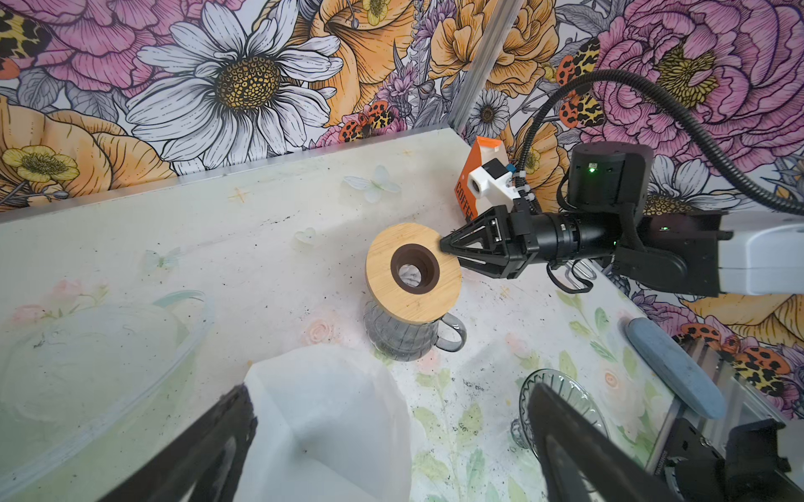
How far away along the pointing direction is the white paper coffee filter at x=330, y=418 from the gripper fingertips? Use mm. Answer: That'd be 72mm.
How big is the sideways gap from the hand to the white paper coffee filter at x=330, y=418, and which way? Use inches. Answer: Should be 1.7in left.
